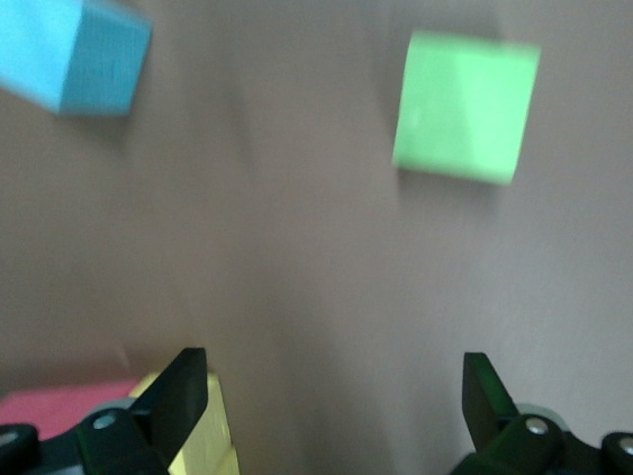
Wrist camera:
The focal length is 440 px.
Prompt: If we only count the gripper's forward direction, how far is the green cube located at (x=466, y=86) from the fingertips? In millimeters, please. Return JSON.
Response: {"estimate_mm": 54}

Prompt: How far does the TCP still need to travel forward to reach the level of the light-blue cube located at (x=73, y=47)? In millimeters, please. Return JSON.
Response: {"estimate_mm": 80}

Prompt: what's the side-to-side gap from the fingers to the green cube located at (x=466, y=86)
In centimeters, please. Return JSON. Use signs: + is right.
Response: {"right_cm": 5.9}

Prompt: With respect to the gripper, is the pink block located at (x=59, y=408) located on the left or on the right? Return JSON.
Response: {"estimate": "left"}

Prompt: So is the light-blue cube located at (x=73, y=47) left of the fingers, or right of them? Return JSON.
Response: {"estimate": "left"}

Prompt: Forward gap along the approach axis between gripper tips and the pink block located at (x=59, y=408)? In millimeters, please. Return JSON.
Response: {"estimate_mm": 158}

